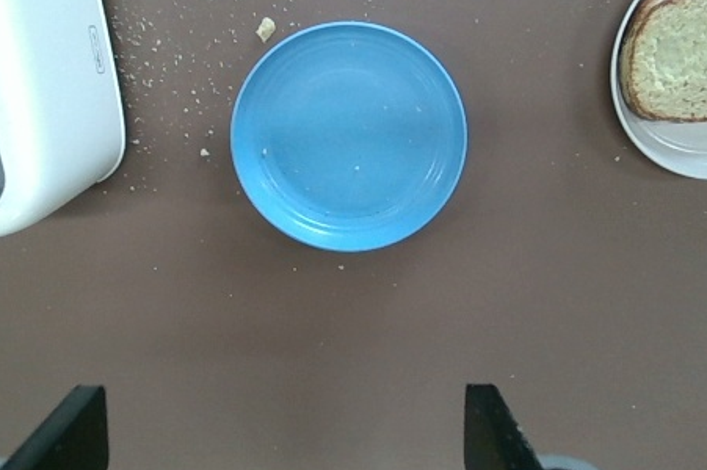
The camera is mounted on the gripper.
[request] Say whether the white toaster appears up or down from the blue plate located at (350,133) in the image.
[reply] Up.
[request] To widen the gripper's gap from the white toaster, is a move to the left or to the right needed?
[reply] Right.
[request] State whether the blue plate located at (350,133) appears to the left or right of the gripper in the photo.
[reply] Right.
